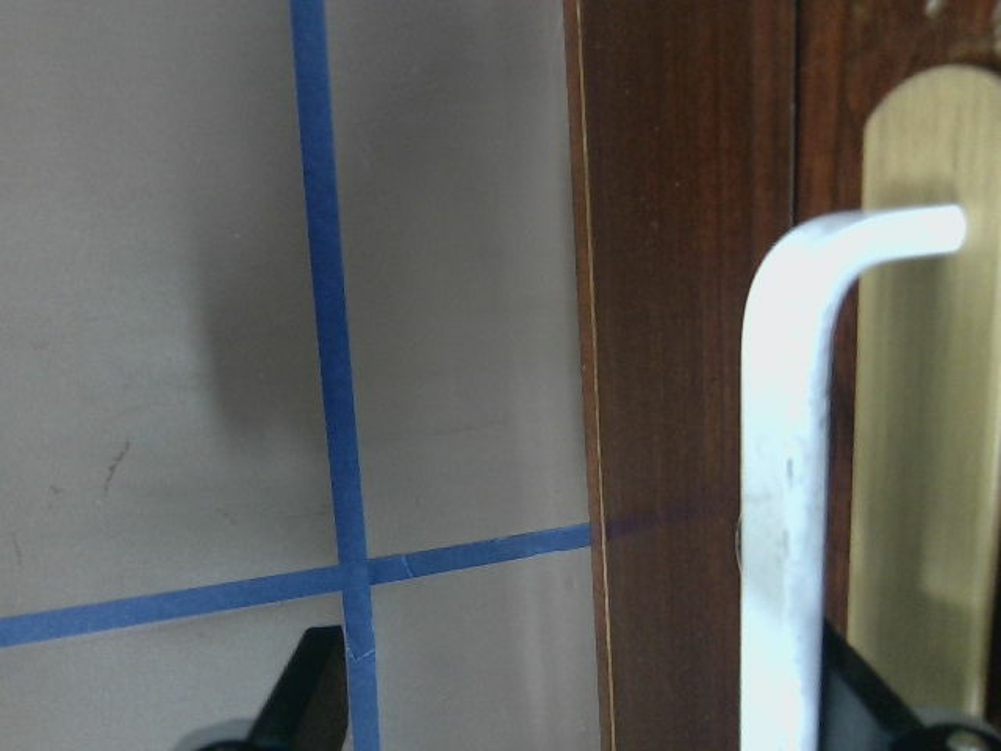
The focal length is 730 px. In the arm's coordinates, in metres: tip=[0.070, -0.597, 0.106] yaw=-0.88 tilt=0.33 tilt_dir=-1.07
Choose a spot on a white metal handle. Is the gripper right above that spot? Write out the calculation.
White metal handle: at (807, 273)
Spot straight below the gripper: (443, 489)
Offset right in the picture: about 0.020 m
Offset up in the picture: about 0.081 m
Picture right, in the arm's axes = (cos(yaw), sin(yaw)) = (cos(-0.88), sin(-0.88)) = (0.637, -0.771)
Picture up, in the arm's axes = (-sin(yaw), cos(yaw)) = (0.771, 0.637)
Move = offset right * picture right + offset up * picture up = 0.020 * (0.637, -0.771) + 0.081 * (0.771, 0.637) = (0.075, 0.036) m
Goal = tip + move = (0.070, -0.597) + (0.075, 0.036) = (0.145, -0.561) m
Distance to move = sqrt(0.075^2 + 0.036^2) = 0.083 m
Lined up (within 0.02 m)? 0.083 >= 0.02, so no
